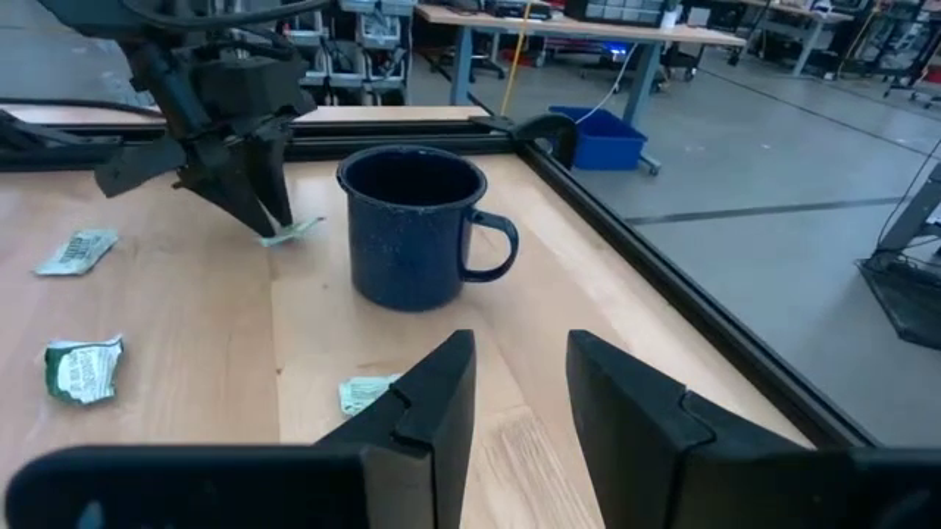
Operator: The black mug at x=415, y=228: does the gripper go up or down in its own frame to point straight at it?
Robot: down
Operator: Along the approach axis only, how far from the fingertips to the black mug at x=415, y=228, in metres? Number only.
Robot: 0.193
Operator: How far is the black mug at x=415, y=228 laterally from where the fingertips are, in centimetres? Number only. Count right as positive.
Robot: -4.7
